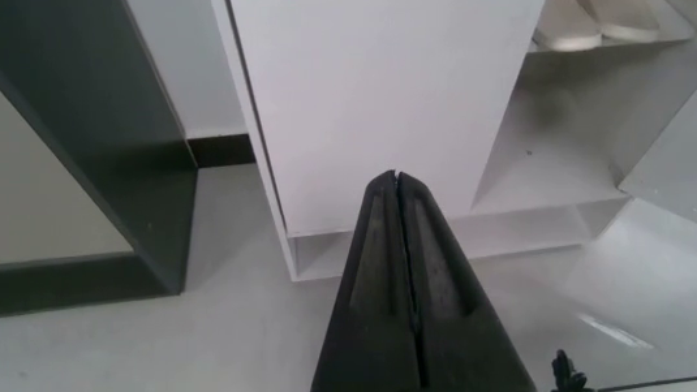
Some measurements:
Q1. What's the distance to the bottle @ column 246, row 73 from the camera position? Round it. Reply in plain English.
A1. The camera can't see the bottle from here.

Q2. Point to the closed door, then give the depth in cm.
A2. column 377, row 82, 28 cm

